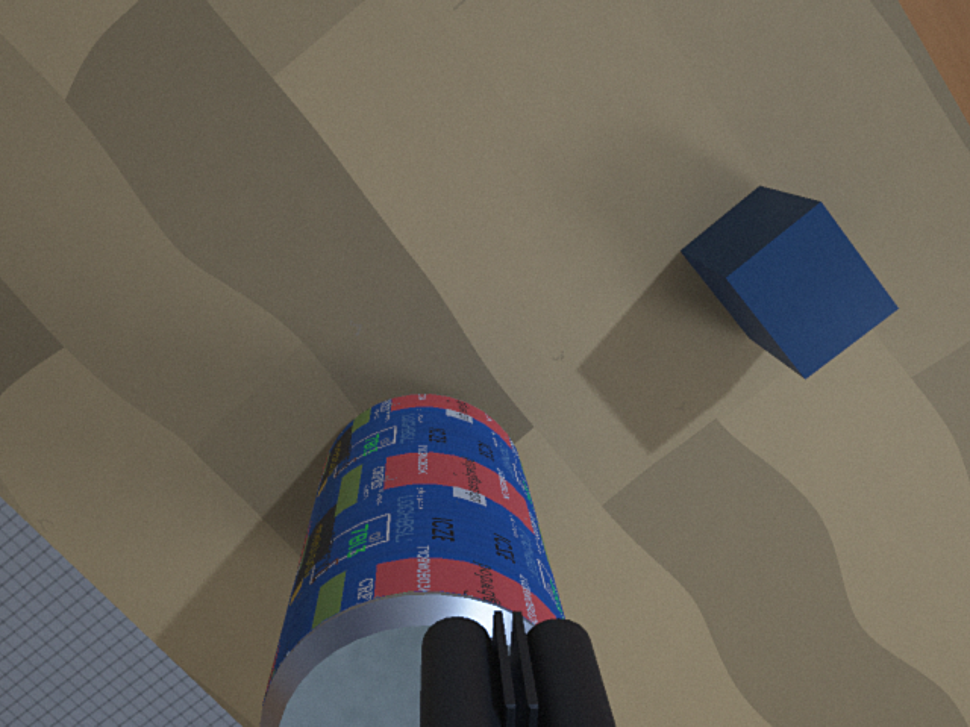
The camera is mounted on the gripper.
How far away from the fingertips is the can @ column 403, row 561?
I estimate 78 millimetres.
Should the hand be moved left or right to match up with the block @ column 790, row 277?
Pretty sure it's right.
Determine how far the end effector tips are from the surface at column 220, row 450.
It's 198 millimetres.
How far is it from the fingertips to the surface at column 176, row 252?
Estimated at 196 millimetres.
How far laterally do the gripper fingers have to travel to be aligned with the surface at column 741, row 485?
It comes to 96 millimetres to the right.
